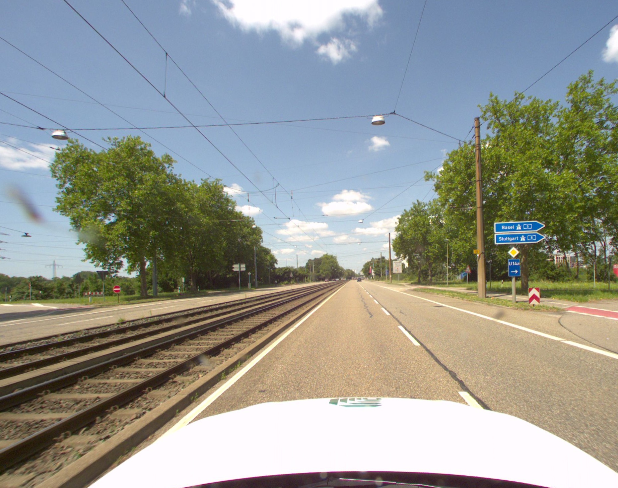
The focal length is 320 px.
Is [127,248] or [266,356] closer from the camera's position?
[266,356]

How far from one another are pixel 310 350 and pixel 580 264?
61.9 meters

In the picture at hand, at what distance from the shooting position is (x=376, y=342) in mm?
7233

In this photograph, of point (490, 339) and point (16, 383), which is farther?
point (490, 339)

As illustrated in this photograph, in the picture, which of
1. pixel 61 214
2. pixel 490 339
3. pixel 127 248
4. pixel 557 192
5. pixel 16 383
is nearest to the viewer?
pixel 16 383

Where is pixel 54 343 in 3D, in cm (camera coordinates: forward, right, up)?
(896, -639, -256)

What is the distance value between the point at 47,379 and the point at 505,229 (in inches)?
711

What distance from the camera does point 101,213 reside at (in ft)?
122

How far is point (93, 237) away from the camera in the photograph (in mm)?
32716

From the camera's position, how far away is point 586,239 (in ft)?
64.9

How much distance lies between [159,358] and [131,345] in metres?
1.37

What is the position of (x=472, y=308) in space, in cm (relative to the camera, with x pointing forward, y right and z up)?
(1437, 792, -303)

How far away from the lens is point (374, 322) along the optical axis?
34.8 ft

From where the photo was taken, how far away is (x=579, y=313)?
436 inches

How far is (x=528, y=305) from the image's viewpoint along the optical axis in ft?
45.1

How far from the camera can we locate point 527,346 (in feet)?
20.2

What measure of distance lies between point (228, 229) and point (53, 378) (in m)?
43.4

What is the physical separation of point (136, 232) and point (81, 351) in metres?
28.2

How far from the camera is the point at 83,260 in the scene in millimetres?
35288

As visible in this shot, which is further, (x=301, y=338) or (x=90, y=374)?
(x=301, y=338)

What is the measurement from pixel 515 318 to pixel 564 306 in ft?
19.0

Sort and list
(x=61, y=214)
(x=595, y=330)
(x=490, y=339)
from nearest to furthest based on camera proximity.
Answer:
(x=490, y=339) → (x=595, y=330) → (x=61, y=214)

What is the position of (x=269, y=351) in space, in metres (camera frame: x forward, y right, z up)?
(6.70, -0.80, -2.22)
